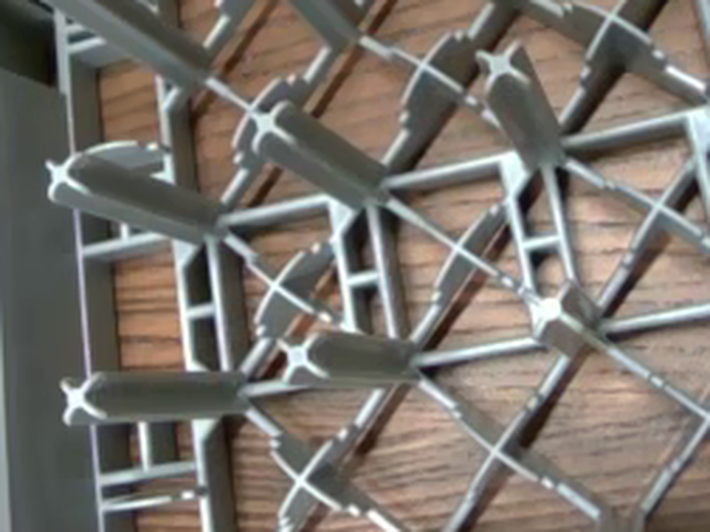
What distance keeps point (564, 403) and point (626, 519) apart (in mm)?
36

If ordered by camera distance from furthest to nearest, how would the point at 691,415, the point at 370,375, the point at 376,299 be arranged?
the point at 376,299 > the point at 691,415 > the point at 370,375

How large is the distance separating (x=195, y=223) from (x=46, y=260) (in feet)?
0.170

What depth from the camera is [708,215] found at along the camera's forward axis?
24.3 cm

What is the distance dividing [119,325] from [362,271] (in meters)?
0.088

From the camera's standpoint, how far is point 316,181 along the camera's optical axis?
9.19 inches

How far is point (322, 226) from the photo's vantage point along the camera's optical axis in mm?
284

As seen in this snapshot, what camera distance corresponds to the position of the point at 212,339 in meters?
0.289

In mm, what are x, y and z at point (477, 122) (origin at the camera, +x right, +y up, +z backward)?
(37, 43, -272)

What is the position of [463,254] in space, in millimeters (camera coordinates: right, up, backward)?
(28, 3, -240)

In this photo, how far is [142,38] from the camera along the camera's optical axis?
0.841ft

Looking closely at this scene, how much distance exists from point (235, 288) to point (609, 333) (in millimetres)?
114

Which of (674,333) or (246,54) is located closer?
(674,333)

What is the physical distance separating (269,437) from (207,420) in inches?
0.86

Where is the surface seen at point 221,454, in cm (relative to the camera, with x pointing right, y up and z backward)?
(-4.0, -5.6, -28.3)

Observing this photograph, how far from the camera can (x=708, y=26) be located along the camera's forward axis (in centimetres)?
25.0

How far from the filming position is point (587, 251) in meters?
0.259

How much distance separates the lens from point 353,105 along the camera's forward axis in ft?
0.945

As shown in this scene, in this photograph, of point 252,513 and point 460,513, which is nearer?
point 460,513

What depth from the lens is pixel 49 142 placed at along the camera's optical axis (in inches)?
11.63

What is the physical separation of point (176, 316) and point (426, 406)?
0.088 m

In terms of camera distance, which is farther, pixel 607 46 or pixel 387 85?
pixel 387 85

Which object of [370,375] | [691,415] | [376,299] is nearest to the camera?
[370,375]
